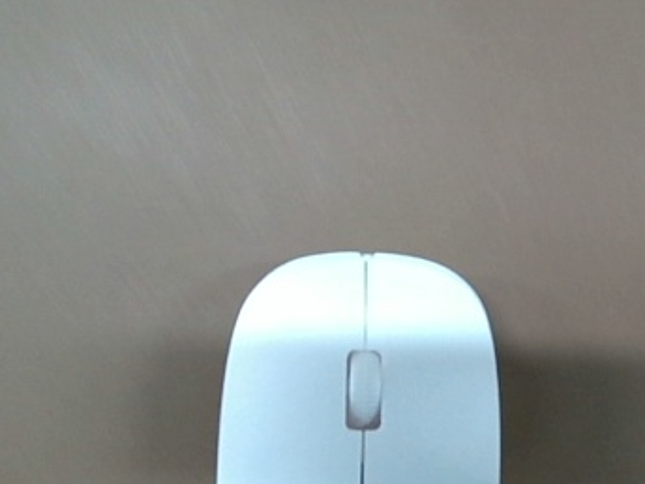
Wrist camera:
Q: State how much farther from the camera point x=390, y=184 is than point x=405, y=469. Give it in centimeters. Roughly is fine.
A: 3
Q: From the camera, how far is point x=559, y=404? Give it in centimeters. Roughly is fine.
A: 18
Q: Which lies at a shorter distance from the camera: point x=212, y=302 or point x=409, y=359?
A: point x=409, y=359
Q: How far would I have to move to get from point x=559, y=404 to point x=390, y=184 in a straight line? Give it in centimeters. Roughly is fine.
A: 7
